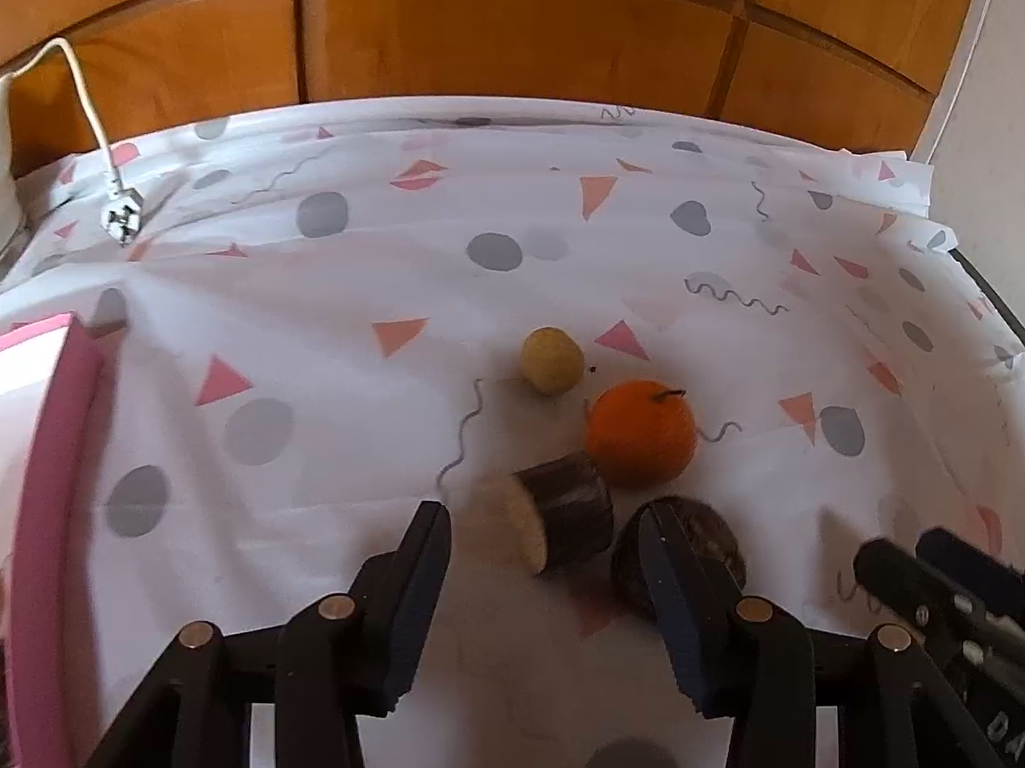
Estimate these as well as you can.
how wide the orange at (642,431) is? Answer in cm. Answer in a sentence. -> A grasp on the orange at (642,431) requires a jaw opening of about 3.8 centimeters.
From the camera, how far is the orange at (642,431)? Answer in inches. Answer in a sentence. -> The camera is separated from the orange at (642,431) by 6.2 inches.
